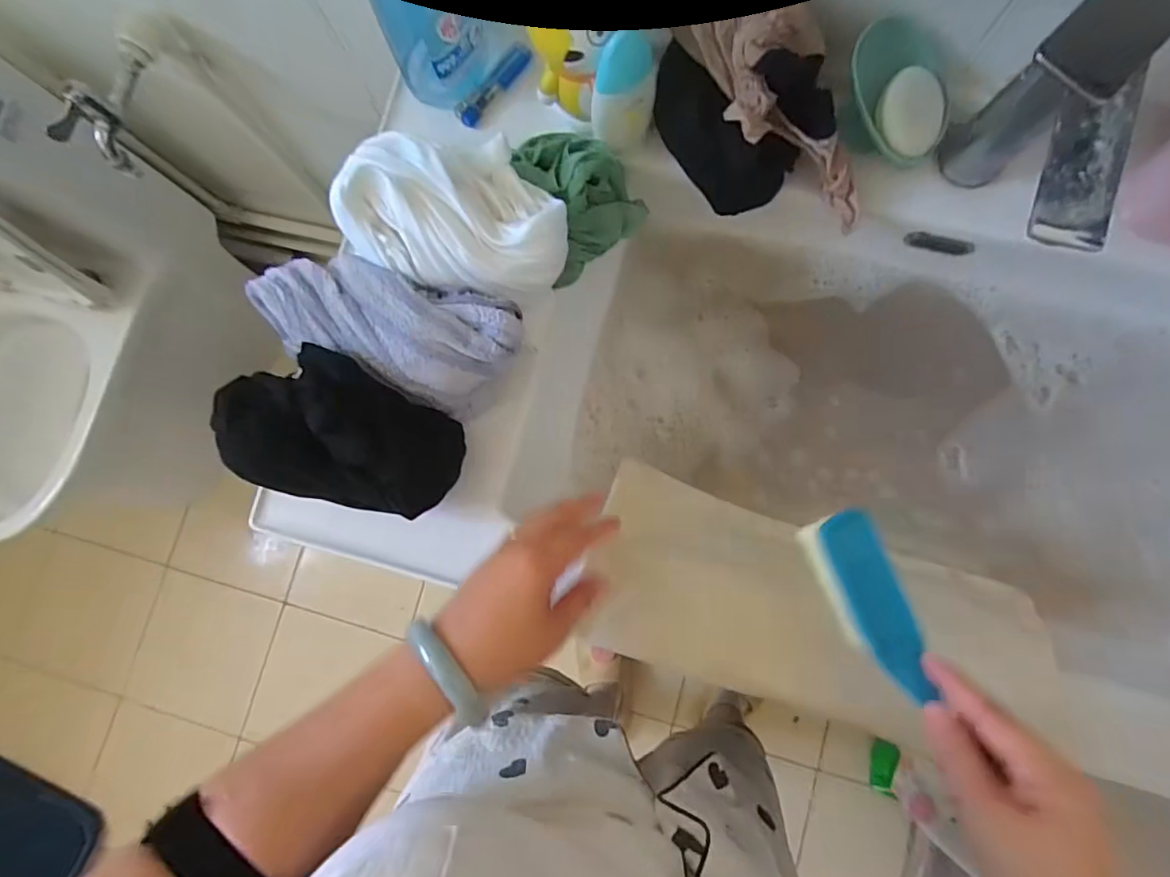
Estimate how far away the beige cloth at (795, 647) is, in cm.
43.2
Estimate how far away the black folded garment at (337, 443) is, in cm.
38.5
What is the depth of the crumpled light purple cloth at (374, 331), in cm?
39.7
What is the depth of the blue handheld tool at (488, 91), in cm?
48.7
